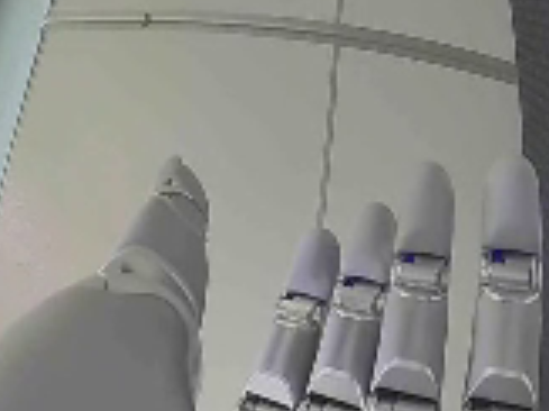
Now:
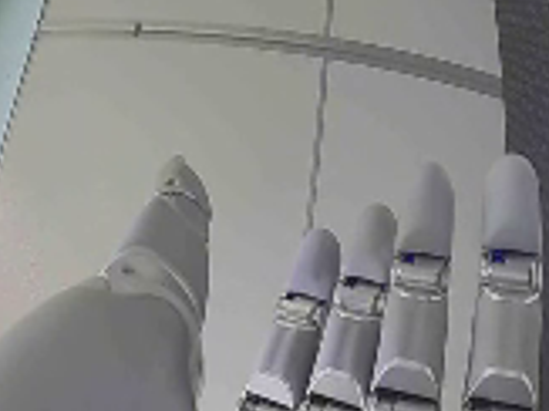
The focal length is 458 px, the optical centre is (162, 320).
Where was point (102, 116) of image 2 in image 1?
[113, 107]
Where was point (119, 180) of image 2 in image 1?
[131, 171]
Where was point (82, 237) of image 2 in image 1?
[94, 229]
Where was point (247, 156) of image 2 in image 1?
[259, 145]
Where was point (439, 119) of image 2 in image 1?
[451, 105]
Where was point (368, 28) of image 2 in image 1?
[379, 15]
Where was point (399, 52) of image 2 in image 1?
[410, 38]
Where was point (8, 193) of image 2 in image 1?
[20, 186]
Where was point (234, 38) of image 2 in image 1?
[244, 27]
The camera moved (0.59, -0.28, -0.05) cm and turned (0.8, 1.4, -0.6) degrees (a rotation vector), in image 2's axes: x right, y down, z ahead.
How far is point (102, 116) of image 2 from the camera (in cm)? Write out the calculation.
Match in image 1: (113, 107)
Lens distortion: too large to triangulate
Depth ≈ 137.7 cm
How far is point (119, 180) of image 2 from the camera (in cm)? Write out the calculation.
Match in image 1: (131, 171)
Lens distortion: too large to triangulate
Depth ≈ 131.3 cm
